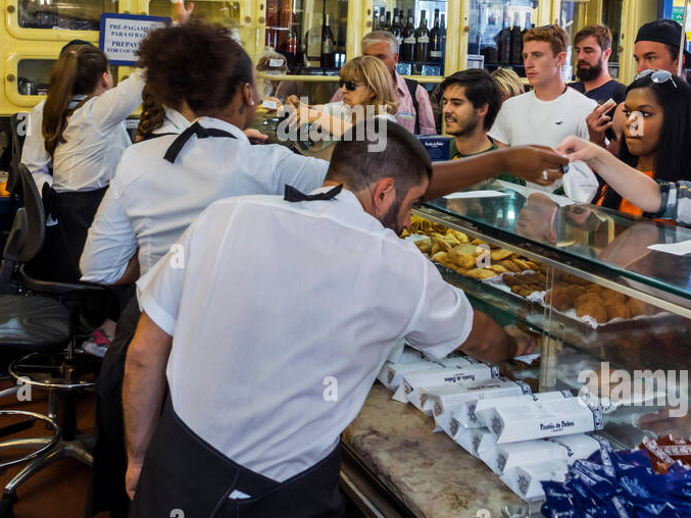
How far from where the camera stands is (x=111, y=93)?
3.77 meters

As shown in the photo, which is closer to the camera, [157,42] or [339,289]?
[339,289]

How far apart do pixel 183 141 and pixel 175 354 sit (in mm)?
799

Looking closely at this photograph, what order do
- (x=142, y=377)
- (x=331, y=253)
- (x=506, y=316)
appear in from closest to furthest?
1. (x=331, y=253)
2. (x=142, y=377)
3. (x=506, y=316)

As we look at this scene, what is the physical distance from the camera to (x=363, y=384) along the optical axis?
154 cm

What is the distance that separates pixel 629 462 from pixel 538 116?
2.69 m

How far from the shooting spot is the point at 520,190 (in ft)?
8.71

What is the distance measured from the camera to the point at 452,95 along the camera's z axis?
360 centimetres

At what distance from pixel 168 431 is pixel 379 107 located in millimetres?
2695

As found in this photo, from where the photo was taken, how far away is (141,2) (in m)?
4.42

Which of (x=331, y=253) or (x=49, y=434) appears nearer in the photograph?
(x=331, y=253)

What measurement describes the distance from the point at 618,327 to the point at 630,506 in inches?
22.7

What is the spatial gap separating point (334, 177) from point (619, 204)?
1729 mm

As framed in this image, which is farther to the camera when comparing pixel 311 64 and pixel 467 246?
pixel 311 64

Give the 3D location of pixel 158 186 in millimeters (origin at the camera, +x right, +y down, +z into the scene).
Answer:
(-481, -189, 2259)

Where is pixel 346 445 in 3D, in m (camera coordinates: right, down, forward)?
(0.00, 0.40, 1.94)

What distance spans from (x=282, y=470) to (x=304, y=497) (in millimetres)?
65

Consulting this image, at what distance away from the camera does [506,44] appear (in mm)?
5542

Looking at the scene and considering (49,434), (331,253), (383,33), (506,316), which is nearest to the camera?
(331,253)

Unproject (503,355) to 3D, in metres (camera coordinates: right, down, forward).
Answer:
(0.33, 0.20, 1.88)

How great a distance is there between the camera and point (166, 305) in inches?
62.9

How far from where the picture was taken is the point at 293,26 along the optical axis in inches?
198

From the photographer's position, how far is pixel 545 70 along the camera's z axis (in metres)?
3.91
